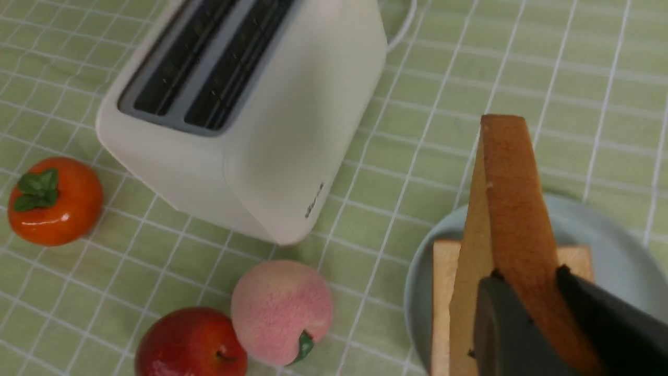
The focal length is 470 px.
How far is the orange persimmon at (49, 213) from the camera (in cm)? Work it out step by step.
True size ≈ 8.7 cm
Endpoints: (32, 242), (80, 162)
Size in the image = √((80 - 32)² + (242 - 162)²) = 93 px
Depth = focal length × true size / size in the image = 470 × 8.7 / 93 = 44.0 cm
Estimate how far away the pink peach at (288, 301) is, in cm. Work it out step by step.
True size ≈ 7.6 cm
Endpoints: (241, 344), (319, 274)
Size in the image = √((319 - 241)² + (344 - 274)²) = 105 px
Depth = focal length × true size / size in the image = 470 × 7.6 / 105 = 34.0 cm
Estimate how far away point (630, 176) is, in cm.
40.4
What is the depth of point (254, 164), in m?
0.30
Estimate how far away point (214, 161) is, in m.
0.29
